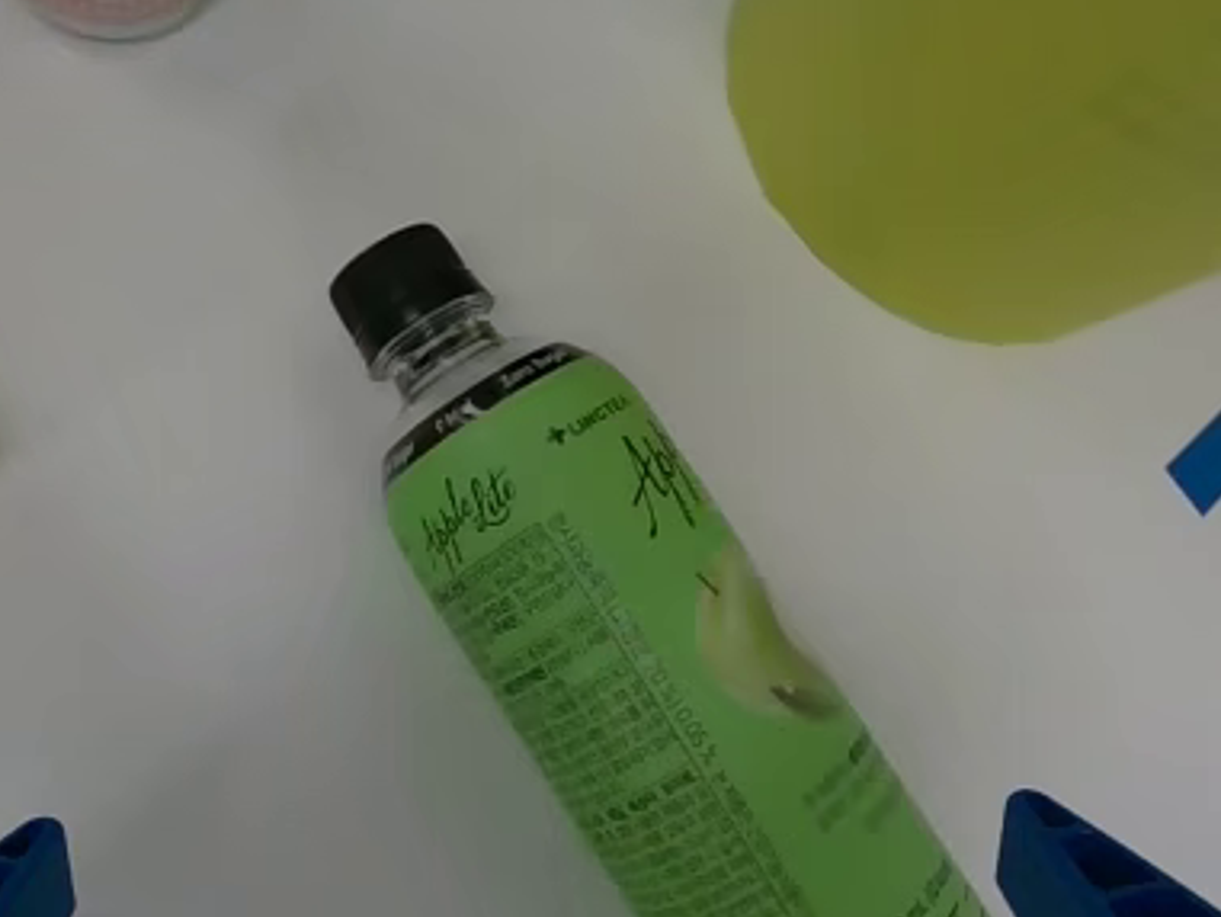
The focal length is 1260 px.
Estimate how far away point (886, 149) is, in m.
0.315
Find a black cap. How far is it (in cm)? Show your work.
Pixel: (395, 286)
Edges: (340, 320), (460, 258)
Span in the image = √((460 − 340)² + (320 − 258)²) = 135 px
Real span ≈ 3.0 cm
Distance = focal length × real span / span in the image = 1260 × 3.0 / 135 = 28.0 cm
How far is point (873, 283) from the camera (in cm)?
35.7
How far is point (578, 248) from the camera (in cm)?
34.0
